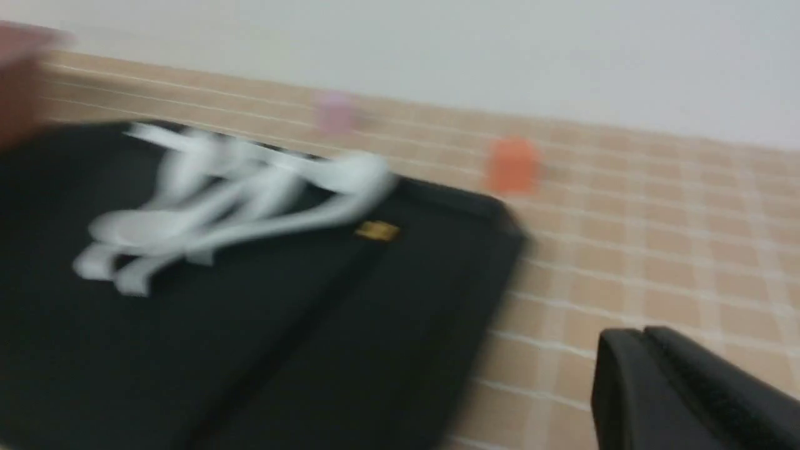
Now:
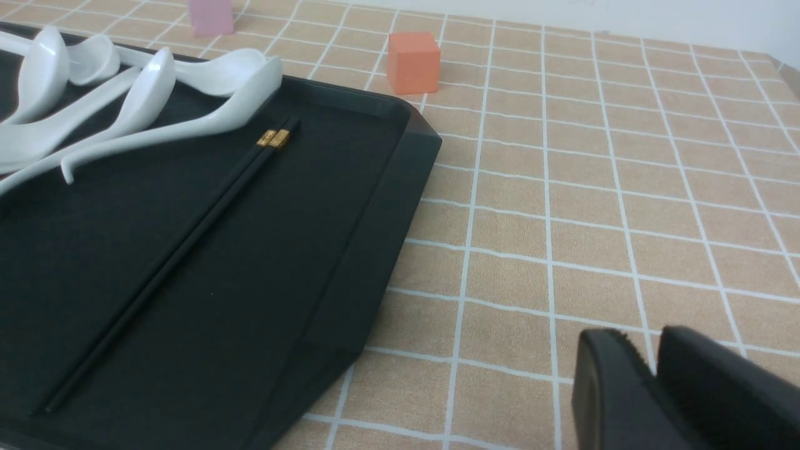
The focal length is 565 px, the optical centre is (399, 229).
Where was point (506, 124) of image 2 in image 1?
[594, 224]
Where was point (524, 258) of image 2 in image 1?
hidden
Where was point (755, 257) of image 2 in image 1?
out of view
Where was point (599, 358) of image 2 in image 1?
on the gripper
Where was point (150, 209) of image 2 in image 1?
[276, 290]
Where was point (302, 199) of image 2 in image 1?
[404, 288]
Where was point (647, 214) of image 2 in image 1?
[735, 321]
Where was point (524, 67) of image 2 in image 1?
[613, 169]
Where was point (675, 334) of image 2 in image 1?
on the gripper
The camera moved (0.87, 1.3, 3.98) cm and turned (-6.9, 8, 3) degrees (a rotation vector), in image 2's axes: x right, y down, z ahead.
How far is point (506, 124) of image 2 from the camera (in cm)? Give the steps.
In image 1: (594, 224)
Lens distortion: small
With the camera's turn undone = (594, 224) rotated by (6.9, -8, -3) degrees = (508, 149)
Shift in y = 149 - 124 = 25 px
Pixels from centre = 149 - 229 = -80 px
Depth = (focal length · move down - pixels from centre · move ahead) / shift = (565 · 1.3 - (-80) · 3.98) / 25 = (734.5 - (-318.4)) / 25 = 1052.9 / 25 = 42.1 cm
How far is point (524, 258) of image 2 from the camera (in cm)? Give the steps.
In image 1: hidden, so can't triangulate
Estimated depth ≈ 31.1 cm
